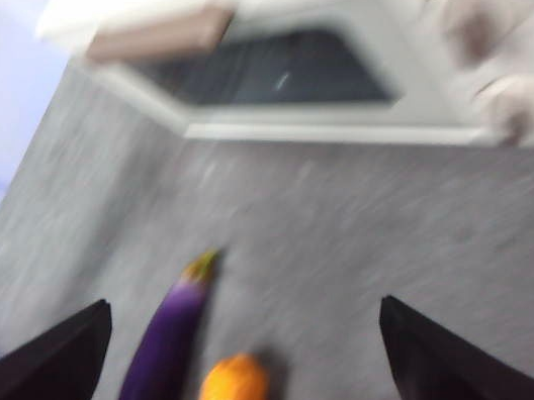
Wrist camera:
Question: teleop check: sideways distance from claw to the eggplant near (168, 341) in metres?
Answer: left by 0.067

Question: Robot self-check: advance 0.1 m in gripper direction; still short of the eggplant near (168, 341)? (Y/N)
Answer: Y

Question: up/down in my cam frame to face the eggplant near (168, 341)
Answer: down

